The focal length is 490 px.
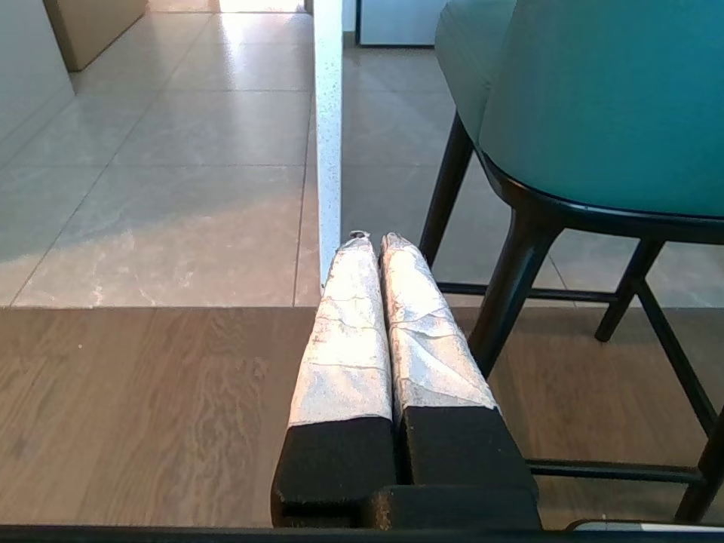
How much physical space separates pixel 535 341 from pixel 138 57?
7.204ft

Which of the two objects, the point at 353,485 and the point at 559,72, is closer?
the point at 353,485

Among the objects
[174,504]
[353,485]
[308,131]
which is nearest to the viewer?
[353,485]

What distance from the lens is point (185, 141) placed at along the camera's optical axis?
1.636m

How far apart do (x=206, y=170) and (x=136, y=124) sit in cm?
45.9

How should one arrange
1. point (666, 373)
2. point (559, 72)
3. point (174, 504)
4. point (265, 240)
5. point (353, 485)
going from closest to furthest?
1. point (353, 485)
2. point (559, 72)
3. point (174, 504)
4. point (666, 373)
5. point (265, 240)

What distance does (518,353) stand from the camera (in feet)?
3.299

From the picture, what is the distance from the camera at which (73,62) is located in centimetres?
204.7

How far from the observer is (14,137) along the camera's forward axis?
1504mm

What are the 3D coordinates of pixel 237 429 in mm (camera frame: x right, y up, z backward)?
(-217, -276, -839)

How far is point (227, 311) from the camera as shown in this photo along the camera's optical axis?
3.427ft

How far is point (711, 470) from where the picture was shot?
67.1 cm

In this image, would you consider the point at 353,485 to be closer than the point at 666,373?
Yes

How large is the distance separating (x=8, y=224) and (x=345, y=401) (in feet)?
4.921

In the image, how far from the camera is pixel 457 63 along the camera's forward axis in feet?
1.682

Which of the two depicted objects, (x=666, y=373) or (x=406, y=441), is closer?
(x=406, y=441)

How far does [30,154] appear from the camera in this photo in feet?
5.014

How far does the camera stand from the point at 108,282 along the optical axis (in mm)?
1092

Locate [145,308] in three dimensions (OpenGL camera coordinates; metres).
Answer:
(-0.472, -0.080, -1.040)

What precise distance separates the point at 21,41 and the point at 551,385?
1873mm

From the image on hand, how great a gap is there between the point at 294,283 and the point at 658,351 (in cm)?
77.4

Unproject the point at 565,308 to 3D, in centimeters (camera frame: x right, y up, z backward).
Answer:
(45.0, -8.1, -110.6)

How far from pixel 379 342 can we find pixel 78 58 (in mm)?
2492
